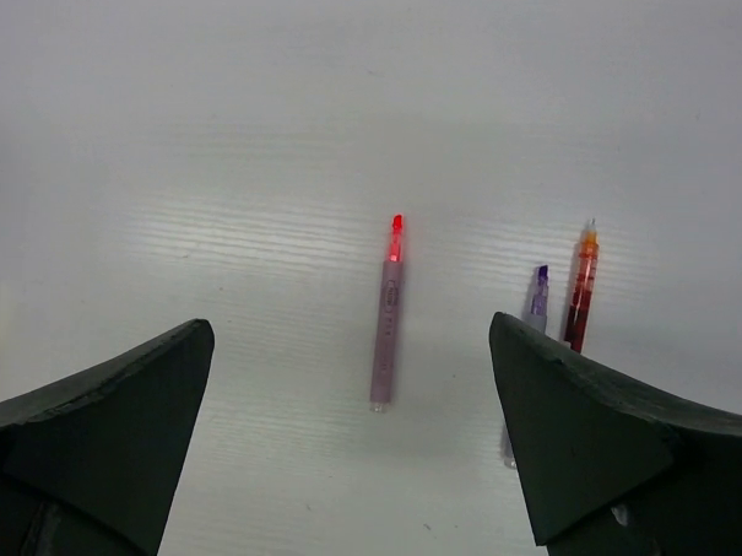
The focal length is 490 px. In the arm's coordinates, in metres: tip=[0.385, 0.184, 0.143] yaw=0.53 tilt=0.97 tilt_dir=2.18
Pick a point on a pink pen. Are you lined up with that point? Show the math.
Pink pen: at (393, 266)
Spot straight below the gripper: (383, 320)
Offset right in the picture: about 0.006 m
Offset up in the picture: about 0.029 m
Picture right, in the arm's axes = (cos(yaw), sin(yaw)) = (cos(0.53), sin(0.53)) = (0.863, 0.506)
Picture up, in the arm's axes = (-sin(yaw), cos(yaw)) = (-0.506, 0.863)
Move = offset right * picture right + offset up * picture up = 0.006 * (0.863, 0.506) + 0.029 * (-0.506, 0.863) = (-0.009, 0.028) m
New position = tip + move = (0.385, 0.184) + (-0.009, 0.028) = (0.376, 0.212) m
Distance to move = sqrt((-0.009)^2 + 0.028^2) = 0.029 m
Lined up (within 0.02 m)? 0.029 >= 0.02, so no
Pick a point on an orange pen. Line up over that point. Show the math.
Orange pen: at (589, 248)
Spot straight below the gripper: (383, 320)
Offset right in the picture: about 0.108 m
Offset up in the picture: about 0.036 m
Picture right, in the arm's axes = (cos(yaw), sin(yaw)) = (cos(0.53), sin(0.53)) = (0.863, 0.506)
Picture up, in the arm's axes = (-sin(yaw), cos(yaw)) = (-0.506, 0.863)
Move = offset right * picture right + offset up * picture up = 0.108 * (0.863, 0.506) + 0.036 * (-0.506, 0.863) = (0.075, 0.086) m
New position = tip + move = (0.385, 0.184) + (0.075, 0.086) = (0.460, 0.270) m
Distance to move = sqrt(0.075^2 + 0.086^2) = 0.114 m
Lined up before moving (within 0.02 m)? 0.114 >= 0.02, so no
